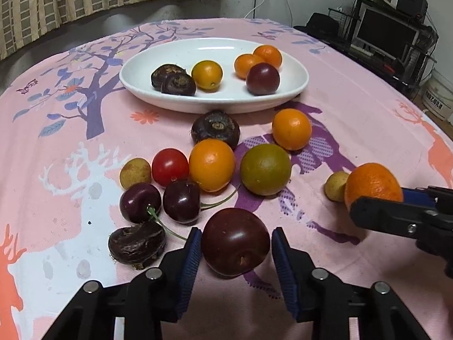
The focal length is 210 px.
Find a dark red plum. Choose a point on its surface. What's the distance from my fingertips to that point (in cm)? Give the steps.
Where the fingertips would meet: at (235, 236), depth ≈ 13.1 cm
Dark red plum: at (235, 247), depth ≈ 10.5 cm
Ahead = object depth − fingertip depth = 10.5 − 13.1 = -2.6 cm
Right of the fingertips ≈ 0.0 cm
Down from the fingertips ≈ -0.1 cm
Straight-line distance = √(ahead² + right² + down²) = √((-2.6)² + 0.0² + (-0.1)²) = 2.6 cm
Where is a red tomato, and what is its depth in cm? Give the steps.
Pixel: (170, 167)
Opposite edges: (151, 173), (187, 158)
Size in the image = √((187 − 151)² + (173 − 158)²) = 39 px
Physical size ≈ 2.8 cm
Distance from the camera = focal length × physical size ÷ size in the image = 210 × 2.8 ÷ 39 = 15.1 cm
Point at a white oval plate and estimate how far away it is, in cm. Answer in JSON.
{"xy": [273, 99], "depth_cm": 19.3}
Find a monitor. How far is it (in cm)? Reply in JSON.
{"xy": [388, 35], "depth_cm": 87.8}
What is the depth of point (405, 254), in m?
0.132
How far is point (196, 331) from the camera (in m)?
0.098
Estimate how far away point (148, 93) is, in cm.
17.9
